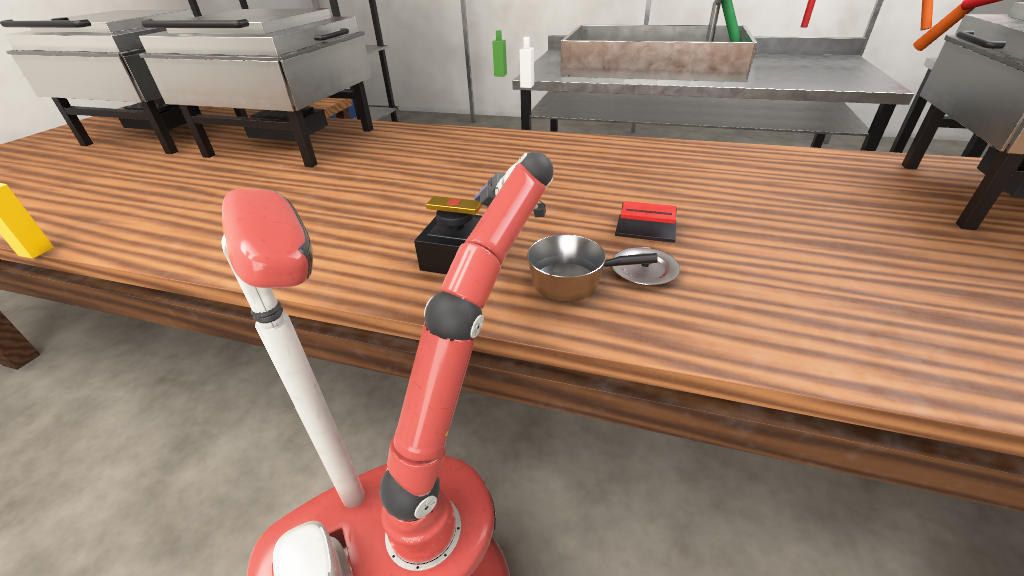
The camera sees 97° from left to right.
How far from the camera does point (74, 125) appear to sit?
2.001 metres

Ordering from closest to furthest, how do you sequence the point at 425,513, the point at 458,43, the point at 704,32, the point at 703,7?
the point at 425,513 < the point at 704,32 < the point at 703,7 < the point at 458,43

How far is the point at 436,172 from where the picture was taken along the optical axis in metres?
1.673

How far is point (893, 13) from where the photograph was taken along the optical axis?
3.484m

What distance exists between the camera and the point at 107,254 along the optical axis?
1.292m

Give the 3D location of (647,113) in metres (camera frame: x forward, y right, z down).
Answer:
(2.649, 0.785, -1.011)

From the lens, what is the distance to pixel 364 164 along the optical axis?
1.761 metres

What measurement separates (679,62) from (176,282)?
2.389m

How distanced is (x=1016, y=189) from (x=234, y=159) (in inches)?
102.01

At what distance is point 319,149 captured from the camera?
1.913m

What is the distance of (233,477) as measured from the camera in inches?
63.18

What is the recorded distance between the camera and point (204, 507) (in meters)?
1.521

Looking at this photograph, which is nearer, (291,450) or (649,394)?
(649,394)

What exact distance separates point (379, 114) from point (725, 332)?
3.200 meters

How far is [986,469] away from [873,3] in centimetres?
413.4

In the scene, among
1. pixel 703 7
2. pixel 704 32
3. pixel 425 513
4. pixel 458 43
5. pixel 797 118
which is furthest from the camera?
pixel 458 43

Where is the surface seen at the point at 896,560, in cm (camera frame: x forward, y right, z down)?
(131.8, 110.9, 78.6)

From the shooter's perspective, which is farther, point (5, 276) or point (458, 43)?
point (458, 43)

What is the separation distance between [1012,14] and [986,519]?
1465mm

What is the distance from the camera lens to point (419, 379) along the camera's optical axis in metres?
0.794

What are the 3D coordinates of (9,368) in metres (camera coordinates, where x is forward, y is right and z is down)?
(2.080, -2.286, 0.366)

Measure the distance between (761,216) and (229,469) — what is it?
1.955 m

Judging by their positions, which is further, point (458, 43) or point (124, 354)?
point (458, 43)
